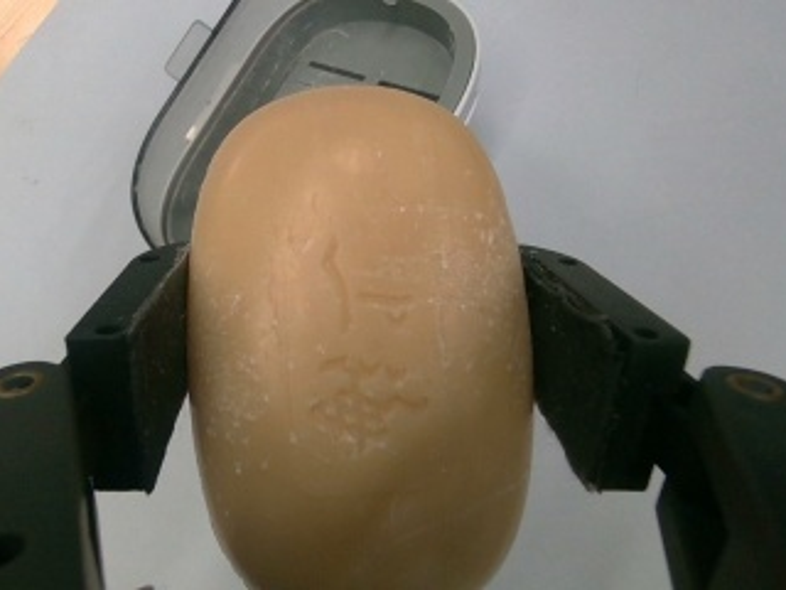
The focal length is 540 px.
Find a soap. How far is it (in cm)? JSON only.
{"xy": [359, 357], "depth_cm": 7.8}
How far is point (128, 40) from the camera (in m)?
0.252
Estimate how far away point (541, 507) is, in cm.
18.8
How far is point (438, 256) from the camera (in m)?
0.083
